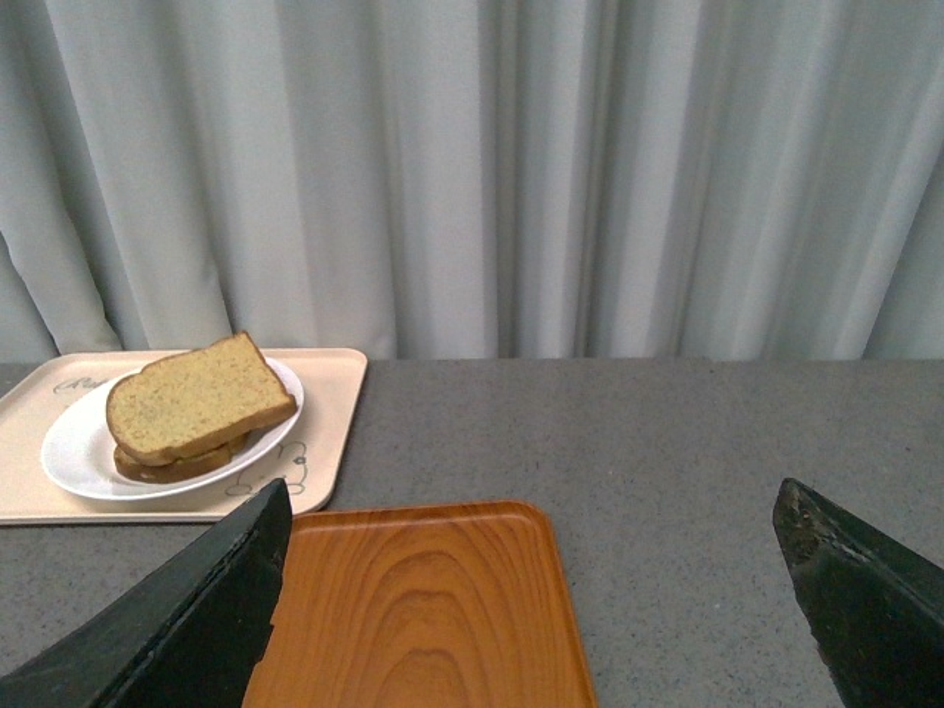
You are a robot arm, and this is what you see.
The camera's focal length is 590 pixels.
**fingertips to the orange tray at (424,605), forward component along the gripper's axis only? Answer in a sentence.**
Along the gripper's pointing direction, the orange tray at (424,605) lies ahead of the fingertips by 18.7 centimeters.

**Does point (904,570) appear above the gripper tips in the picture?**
No.

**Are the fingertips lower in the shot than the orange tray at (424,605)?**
No.

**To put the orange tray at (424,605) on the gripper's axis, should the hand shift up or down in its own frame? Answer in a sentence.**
To aim directly at the orange tray at (424,605), the end effector must shift, in its own frame, down.

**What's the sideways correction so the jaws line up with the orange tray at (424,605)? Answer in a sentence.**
The side offset from the fingertips to the orange tray at (424,605) works out to 4.2 centimeters left.

